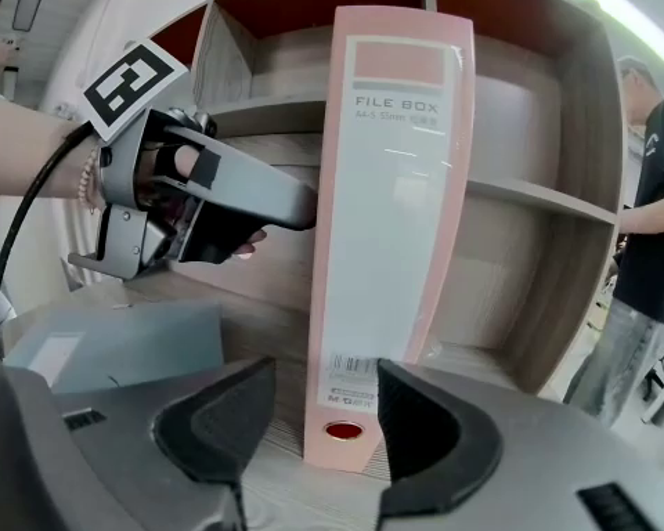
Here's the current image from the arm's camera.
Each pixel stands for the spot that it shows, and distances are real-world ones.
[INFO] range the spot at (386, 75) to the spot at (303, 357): 32.9 cm.
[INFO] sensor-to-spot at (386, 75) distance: 6.4 cm.
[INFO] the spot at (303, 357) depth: 30.3 cm.
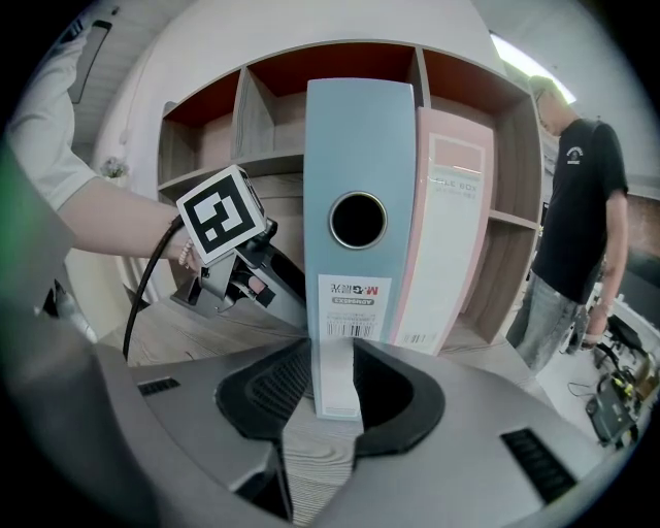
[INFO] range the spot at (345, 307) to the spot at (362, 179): 8.4 cm.
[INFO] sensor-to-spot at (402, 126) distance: 6.8 cm.
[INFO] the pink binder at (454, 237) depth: 8.6 cm.
